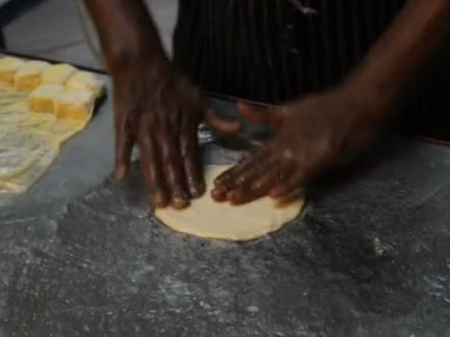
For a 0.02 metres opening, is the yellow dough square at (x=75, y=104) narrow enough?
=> No
